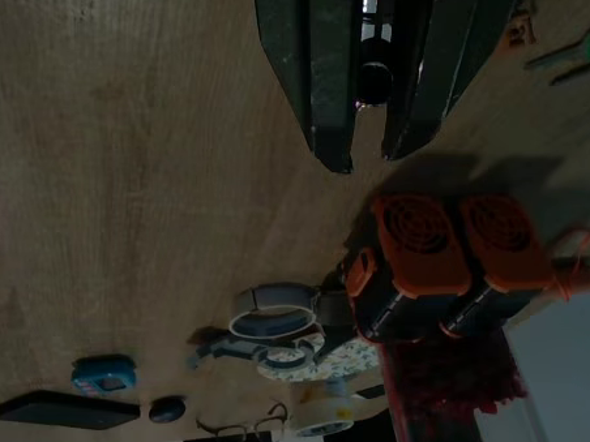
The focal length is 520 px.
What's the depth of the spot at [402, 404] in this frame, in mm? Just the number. 465
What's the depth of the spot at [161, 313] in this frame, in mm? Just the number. 509
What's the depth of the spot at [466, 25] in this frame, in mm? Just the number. 70
